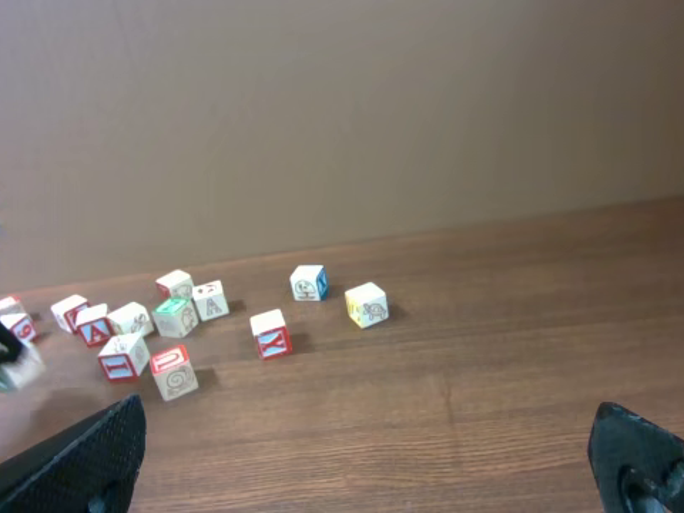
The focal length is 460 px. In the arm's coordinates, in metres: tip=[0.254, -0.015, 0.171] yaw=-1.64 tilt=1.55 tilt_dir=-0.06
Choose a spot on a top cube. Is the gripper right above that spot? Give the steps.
Top cube: pixel (309, 275)
Where the gripper would land: below the picture
Gap right in the picture ≈ -0.087 m
Gap up in the picture ≈ 0.375 m
Picture right, in the arm's axes = (cos(yaw), sin(yaw)) = (cos(-1.64), sin(-1.64)) = (-0.069, -0.998)
Picture up, in the arm's axes = (-sin(yaw), cos(yaw)) = (0.998, -0.069)
Move = gap right × picture right + gap up × picture up = -0.087 × (-0.069, -0.998) + 0.375 × (0.998, -0.069) = (0.380, 0.061) m
New position = tip + move = (0.254, -0.015) + (0.380, 0.061) = (0.634, 0.046) m
Distance to move = √(0.380² + 0.061²) = 0.385 m
Lined up (within 0.02 m)? 0.385 ≥ 0.02, so no
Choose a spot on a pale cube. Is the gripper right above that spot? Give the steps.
Pale cube: pixel (174, 314)
Where the gripper would land: below the picture
Gap right in the picture ≈ -0.223 m
Gap up in the picture ≈ 0.327 m
Picture right, in the arm's axes = (cos(yaw), sin(yaw)) = (cos(-1.64), sin(-1.64)) = (-0.069, -0.998)
Picture up, in the arm's axes = (-sin(yaw), cos(yaw)) = (0.998, -0.069)
Move = gap right × picture right + gap up × picture up = -0.223 × (-0.069, -0.998) + 0.327 × (0.998, -0.069) = (0.342, 0.200) m
New position = tip + move = (0.254, -0.015) + (0.342, 0.200) = (0.596, 0.185) m
Distance to move = √(0.342² + 0.200²) = 0.396 m
Lined up (within 0.02 m)? 0.396 ≥ 0.02, so no
